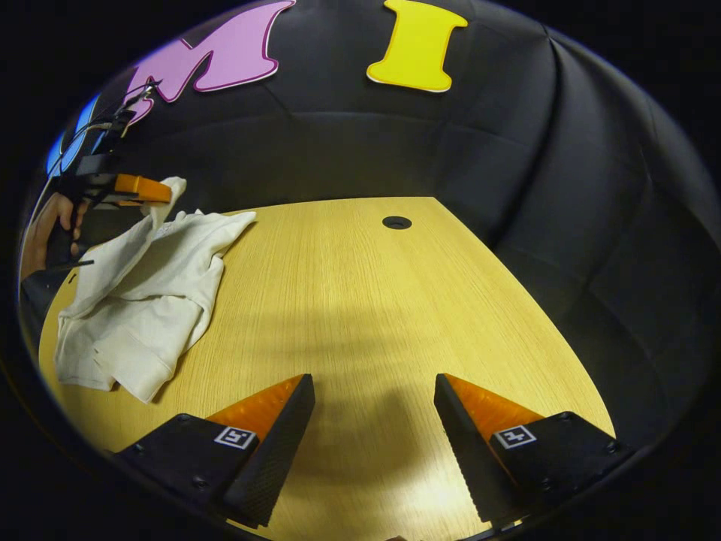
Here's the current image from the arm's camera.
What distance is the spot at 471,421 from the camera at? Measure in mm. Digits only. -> 79
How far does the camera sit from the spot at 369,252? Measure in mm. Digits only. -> 367
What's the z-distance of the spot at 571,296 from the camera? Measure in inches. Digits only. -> 17.1
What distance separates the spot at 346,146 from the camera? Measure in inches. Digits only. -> 16.4
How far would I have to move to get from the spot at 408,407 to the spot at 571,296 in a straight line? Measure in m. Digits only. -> 0.562
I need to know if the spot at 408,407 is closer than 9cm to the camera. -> No.
